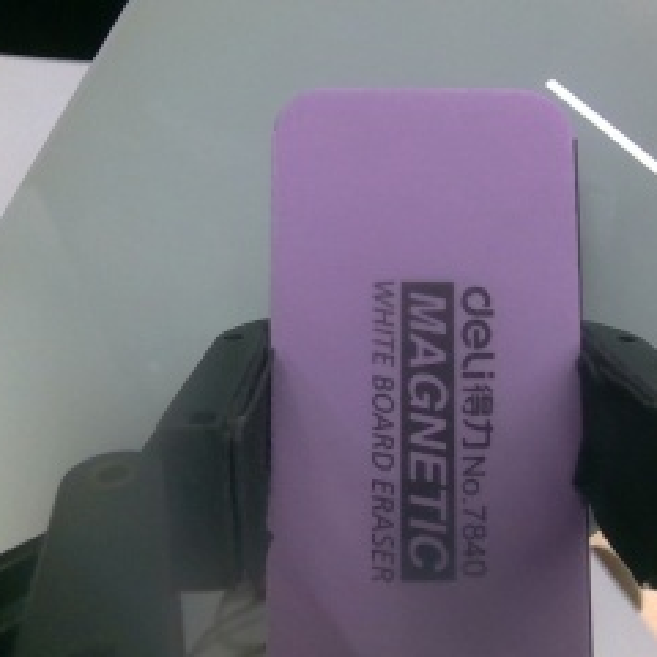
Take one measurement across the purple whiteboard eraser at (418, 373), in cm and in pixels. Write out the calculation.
True size ~ 4.2 cm
Edge pixels: (275, 373), (576, 373)
Size in the image = 576 - 275 = 301 px
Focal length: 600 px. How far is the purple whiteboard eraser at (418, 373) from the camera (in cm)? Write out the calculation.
Distance = focal length * true size / size in the image = 600 * 4.2 / 301 = 8.4 cm
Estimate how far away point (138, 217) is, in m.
0.189
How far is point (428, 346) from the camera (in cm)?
8.1
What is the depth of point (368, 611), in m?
0.078
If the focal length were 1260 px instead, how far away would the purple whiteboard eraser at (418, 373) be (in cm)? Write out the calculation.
Distance = focal length * true size / size in the image = 1260 * 4.2 / 301 = 17.6 cm
